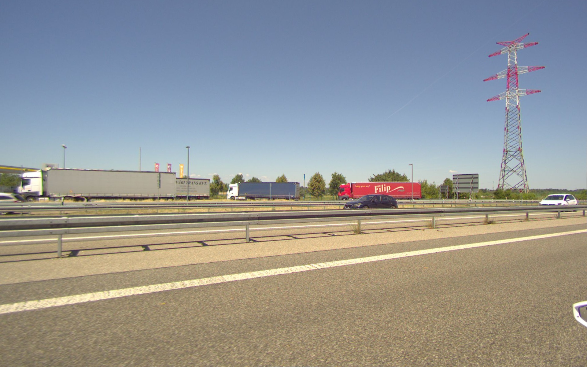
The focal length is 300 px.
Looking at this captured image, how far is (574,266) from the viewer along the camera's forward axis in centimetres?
597

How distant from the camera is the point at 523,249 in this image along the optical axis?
7.45m

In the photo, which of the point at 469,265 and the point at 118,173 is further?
the point at 118,173

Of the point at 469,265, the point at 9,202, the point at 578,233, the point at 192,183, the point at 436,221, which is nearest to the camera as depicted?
the point at 469,265

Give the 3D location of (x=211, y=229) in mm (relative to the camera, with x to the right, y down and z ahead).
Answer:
(-2846, 1421, 10135)

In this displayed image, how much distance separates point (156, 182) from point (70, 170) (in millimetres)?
15286

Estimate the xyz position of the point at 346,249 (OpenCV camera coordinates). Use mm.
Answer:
(1176, 1411, 6924)

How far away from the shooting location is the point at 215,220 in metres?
7.31

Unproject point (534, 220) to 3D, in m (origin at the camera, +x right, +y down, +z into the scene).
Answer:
(11.72, 1.63, 14.76)

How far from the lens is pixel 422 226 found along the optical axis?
38.5ft

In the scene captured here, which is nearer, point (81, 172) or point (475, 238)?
point (475, 238)

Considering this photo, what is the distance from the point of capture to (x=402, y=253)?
22.0 feet

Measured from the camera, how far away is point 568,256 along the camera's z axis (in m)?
6.83

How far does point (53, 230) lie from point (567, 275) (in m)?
9.47

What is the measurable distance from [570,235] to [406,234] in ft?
18.4

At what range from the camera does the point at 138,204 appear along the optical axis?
890 inches

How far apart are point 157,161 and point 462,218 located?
71.7 m

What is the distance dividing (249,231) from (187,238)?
6.92 ft

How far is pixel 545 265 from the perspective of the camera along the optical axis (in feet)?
19.7

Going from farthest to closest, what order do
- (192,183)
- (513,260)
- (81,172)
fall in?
(192,183) → (81,172) → (513,260)

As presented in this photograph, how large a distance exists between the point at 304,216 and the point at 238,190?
6063 cm

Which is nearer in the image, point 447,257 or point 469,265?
point 469,265

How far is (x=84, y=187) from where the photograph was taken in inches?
1404
